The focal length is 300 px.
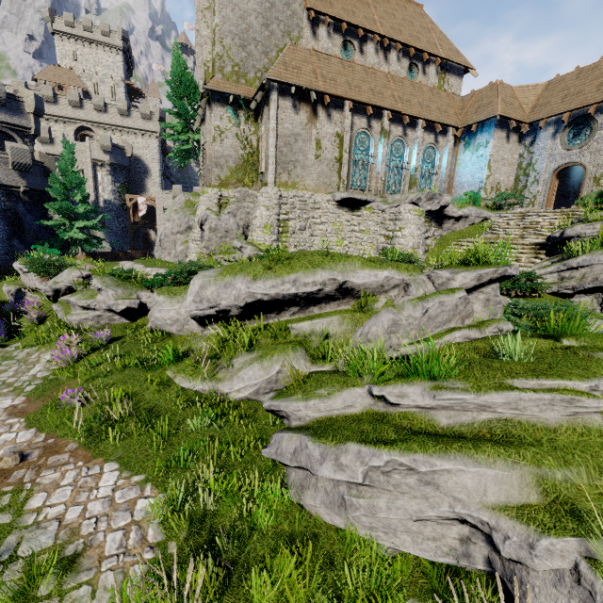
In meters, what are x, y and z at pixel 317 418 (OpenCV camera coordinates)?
(0.30, 2.12, 5.44)

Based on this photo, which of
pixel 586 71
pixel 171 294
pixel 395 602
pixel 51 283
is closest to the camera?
pixel 395 602

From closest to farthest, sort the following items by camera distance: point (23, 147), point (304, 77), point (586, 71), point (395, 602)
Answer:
point (395, 602), point (304, 77), point (586, 71), point (23, 147)

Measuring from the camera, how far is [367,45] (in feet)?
71.9

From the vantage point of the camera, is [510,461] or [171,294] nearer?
[510,461]

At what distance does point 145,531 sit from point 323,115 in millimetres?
21237

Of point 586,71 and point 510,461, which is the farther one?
point 586,71

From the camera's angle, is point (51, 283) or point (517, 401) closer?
point (517, 401)

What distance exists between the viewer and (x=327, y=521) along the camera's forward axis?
468cm

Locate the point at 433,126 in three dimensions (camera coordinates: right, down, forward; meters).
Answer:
(9.78, -12.92, 22.28)

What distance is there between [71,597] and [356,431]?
4066 millimetres

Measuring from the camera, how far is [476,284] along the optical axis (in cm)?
758

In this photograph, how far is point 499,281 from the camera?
7766mm

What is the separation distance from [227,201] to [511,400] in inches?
768

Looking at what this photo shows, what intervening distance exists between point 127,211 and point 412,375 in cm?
5008

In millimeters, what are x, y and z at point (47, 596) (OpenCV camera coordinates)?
(-3094, 3599, 3674)

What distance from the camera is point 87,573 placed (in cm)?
394

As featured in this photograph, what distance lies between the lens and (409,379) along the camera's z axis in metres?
4.66

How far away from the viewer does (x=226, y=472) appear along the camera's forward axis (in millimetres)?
5711

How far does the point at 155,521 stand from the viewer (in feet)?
15.0

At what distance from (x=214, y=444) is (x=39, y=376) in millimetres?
6399

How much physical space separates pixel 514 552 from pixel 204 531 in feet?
13.4

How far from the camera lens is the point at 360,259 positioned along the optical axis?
8.83 meters
